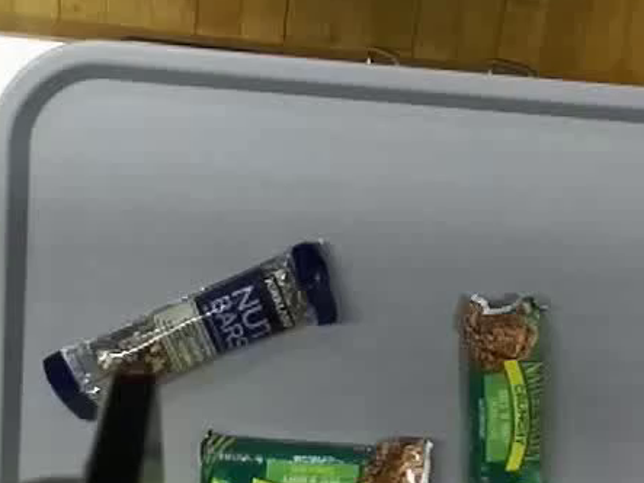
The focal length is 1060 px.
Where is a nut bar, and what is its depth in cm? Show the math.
Position in the image: (239, 319)
Edges: (53, 392), (330, 277)
Span in the image = sqrt((330 - 53)^2 + (392 - 277)^2) = 300 px
Real span: about 16.3 cm
Distance from the camera = focal length * real span / span in the image = 1060 * 16.3 / 300 = 57.6 cm
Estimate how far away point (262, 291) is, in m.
0.566
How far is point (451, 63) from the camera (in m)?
1.454
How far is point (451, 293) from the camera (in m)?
0.596
